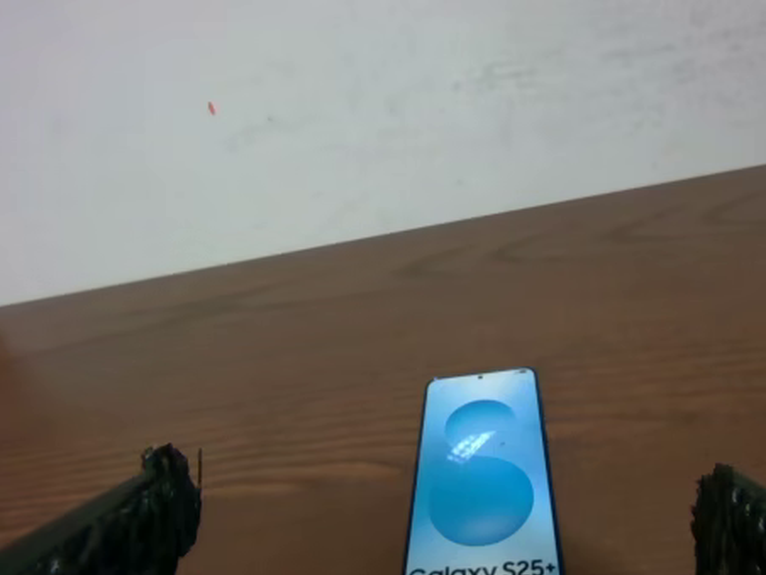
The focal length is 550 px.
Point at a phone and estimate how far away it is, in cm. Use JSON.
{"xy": [483, 560], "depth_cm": 25.3}
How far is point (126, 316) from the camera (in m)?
0.560
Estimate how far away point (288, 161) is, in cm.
57.2
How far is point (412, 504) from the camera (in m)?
0.290
